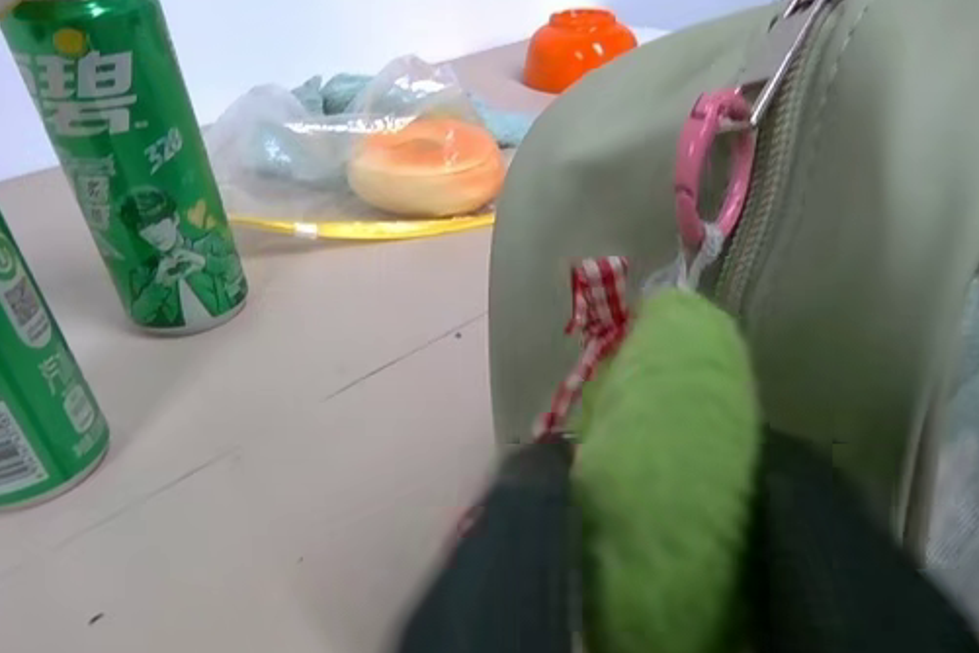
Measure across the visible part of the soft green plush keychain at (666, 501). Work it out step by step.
True span ~ 1.7 cm
Opposite edges: (575, 494), (749, 508)
Span in the image = sqrt((749 - 575)**2 + (508 - 494)**2) = 175 px
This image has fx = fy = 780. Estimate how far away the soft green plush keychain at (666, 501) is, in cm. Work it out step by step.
Distance from the camera = focal length * true span / span in the image = 780 * 1.7 / 175 = 7.6 cm
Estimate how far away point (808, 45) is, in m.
0.10
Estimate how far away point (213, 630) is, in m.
0.22
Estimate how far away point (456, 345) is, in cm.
33.8
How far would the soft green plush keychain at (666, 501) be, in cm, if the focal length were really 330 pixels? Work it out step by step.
Distance from the camera = focal length * true span / span in the image = 330 * 1.7 / 175 = 3.2 cm
